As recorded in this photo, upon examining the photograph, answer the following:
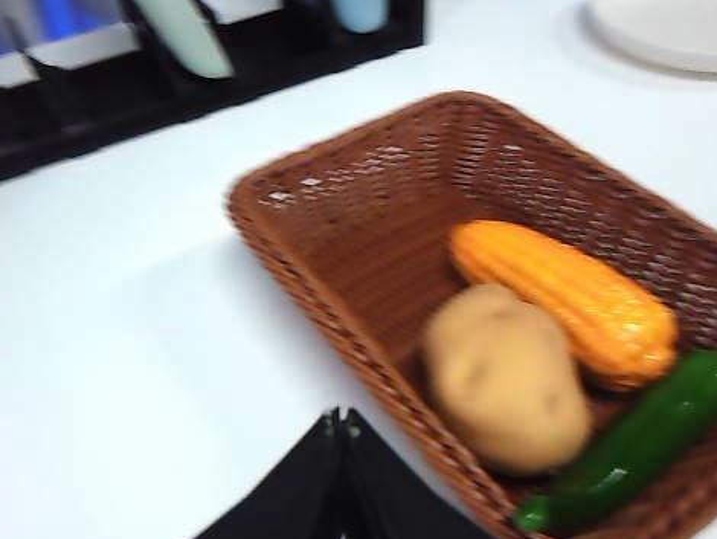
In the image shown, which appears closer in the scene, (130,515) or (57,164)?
(130,515)

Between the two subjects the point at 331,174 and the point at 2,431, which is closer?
the point at 2,431

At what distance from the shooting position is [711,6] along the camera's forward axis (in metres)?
0.658

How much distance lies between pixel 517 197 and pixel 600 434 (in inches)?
6.83

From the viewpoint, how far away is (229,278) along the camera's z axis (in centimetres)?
44.3

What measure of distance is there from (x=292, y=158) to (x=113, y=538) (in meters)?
0.231

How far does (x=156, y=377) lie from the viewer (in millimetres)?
386

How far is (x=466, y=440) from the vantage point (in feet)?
0.973

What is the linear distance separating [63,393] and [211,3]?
51.4 cm

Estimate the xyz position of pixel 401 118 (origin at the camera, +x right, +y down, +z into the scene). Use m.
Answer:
(0.028, -0.097, 0.450)

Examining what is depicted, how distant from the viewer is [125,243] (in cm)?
47.1

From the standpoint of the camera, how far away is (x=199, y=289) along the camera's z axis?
0.437 metres

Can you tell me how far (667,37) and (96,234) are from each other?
50.4cm

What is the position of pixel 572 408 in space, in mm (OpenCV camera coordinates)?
(89, 58, 288)

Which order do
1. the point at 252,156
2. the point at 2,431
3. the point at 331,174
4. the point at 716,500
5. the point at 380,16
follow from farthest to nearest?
the point at 380,16, the point at 252,156, the point at 331,174, the point at 2,431, the point at 716,500

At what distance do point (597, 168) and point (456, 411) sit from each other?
0.602 ft

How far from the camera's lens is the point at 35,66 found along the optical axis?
1.895 ft

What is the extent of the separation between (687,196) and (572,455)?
26.2cm

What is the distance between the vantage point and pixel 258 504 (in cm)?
9.1

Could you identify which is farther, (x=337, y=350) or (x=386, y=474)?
(x=337, y=350)

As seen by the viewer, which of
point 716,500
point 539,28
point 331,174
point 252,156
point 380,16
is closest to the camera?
point 716,500

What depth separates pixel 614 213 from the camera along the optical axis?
0.395 m

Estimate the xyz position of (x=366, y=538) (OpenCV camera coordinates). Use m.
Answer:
(0.001, 0.036, 0.091)
